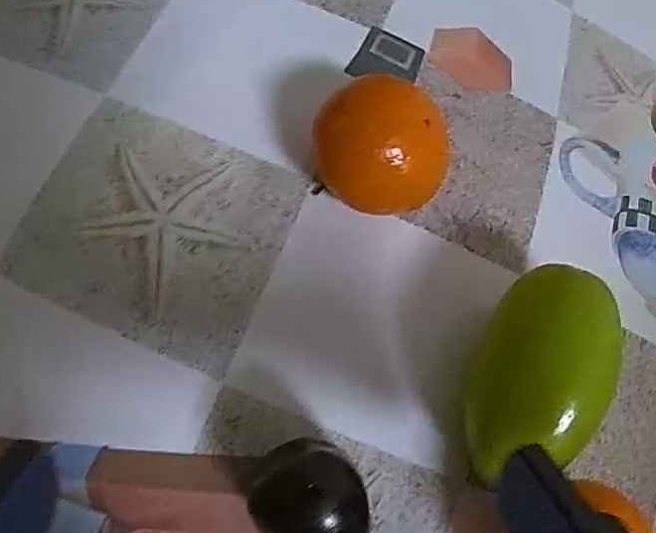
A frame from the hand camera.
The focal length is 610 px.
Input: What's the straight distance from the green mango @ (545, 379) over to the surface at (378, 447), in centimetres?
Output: 4.4
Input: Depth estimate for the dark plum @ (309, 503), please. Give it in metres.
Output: 0.114
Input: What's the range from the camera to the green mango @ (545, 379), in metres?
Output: 0.129
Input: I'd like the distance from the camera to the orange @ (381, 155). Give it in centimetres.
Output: 14.4
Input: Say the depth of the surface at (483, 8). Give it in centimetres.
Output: 20.9
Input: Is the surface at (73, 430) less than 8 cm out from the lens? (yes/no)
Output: No
